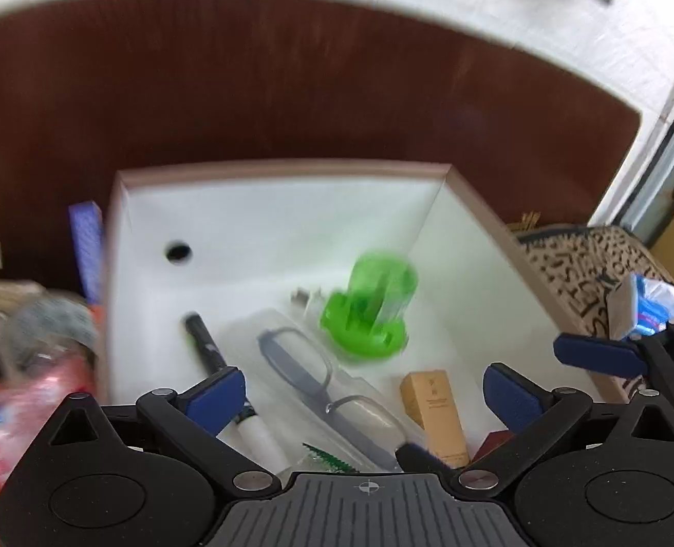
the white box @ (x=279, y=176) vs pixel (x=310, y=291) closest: white box @ (x=279, y=176)
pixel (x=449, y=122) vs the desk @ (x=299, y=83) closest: desk @ (x=299, y=83)
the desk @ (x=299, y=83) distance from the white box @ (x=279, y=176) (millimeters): 69
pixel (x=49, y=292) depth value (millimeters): 228
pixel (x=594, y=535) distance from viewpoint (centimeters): 3.8
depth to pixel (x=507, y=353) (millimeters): 274
